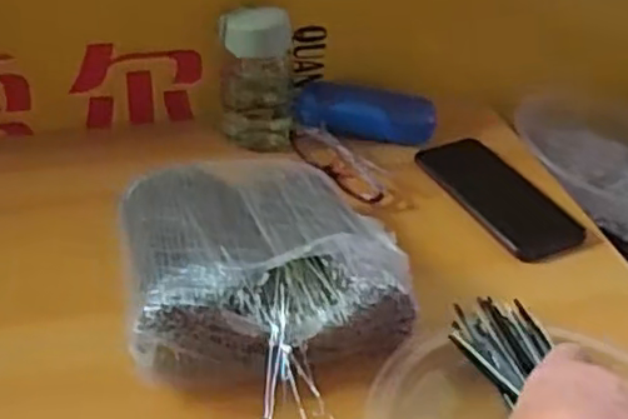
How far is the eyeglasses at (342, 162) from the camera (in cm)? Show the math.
Edges: (291, 131), (386, 198)
Actual size ≈ 11.2 cm
Apparent size = √((386 - 291)² + (198 - 131)²) = 116 px
Focal length ≈ 770 px
Depth = focal length × actual size / apparent size = 770 × 11.2 / 116 = 74.3 cm
